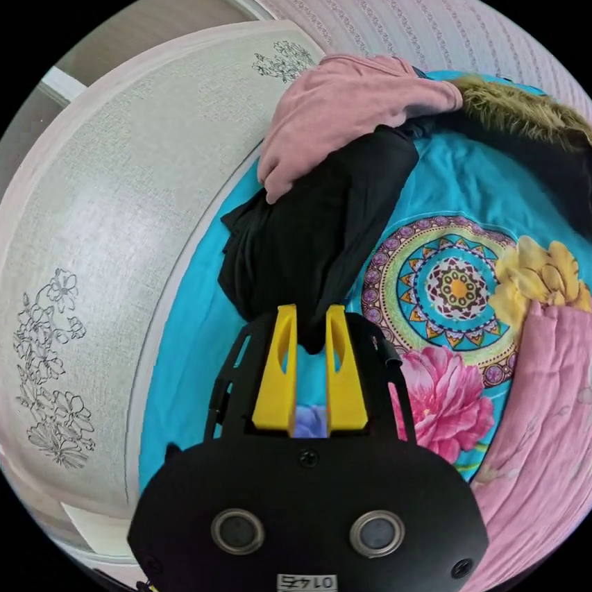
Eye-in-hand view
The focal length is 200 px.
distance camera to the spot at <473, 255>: 12.6 centimetres
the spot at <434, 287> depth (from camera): 13.7 centimetres
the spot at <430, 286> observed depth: 13.9 centimetres
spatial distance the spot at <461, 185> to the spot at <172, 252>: 41.4 centimetres
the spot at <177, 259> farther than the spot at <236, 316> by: 5.0 centimetres
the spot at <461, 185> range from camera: 15.2 centimetres
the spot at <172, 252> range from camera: 28.1 centimetres
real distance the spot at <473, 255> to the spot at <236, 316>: 26.5 centimetres
